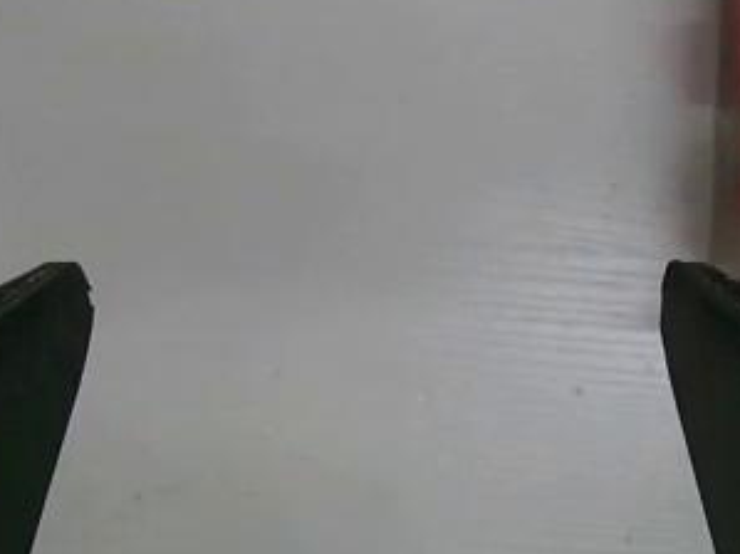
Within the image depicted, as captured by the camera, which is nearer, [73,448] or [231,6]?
[73,448]

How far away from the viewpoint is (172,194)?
31.8 cm

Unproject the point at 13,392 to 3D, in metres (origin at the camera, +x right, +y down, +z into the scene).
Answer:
(-0.046, 0.014, 0.128)

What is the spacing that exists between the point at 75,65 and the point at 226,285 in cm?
9.2

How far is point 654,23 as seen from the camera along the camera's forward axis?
0.333m

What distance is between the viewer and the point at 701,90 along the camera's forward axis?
0.330 metres

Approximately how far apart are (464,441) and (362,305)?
0.053 m

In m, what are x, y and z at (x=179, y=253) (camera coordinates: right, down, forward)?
(-0.061, -0.008, 0.315)

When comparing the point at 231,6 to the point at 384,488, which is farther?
the point at 231,6

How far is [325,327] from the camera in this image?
31.2cm

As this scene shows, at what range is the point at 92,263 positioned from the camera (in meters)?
0.314

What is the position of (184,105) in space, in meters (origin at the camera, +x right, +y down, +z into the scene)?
(-0.062, -0.058, 0.323)

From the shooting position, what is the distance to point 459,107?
326mm

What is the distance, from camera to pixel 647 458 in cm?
30.8

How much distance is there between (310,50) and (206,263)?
8.1 cm

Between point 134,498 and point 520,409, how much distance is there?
121 mm

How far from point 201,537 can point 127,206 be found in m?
0.106

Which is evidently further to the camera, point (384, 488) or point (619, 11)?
point (619, 11)

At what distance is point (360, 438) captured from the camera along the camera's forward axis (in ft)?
1.006

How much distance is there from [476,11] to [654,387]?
0.141 m

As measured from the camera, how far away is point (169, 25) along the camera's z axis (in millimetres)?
328
